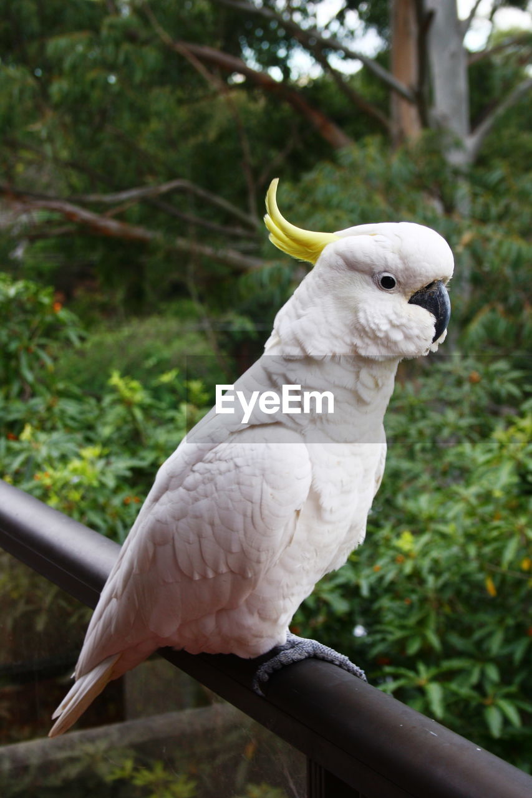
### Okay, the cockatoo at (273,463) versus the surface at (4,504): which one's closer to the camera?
cockatoo at (273,463)

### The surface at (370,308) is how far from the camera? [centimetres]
73

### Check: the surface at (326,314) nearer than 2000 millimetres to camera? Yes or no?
Yes.

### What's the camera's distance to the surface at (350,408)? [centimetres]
76

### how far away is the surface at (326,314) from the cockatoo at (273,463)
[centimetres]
11

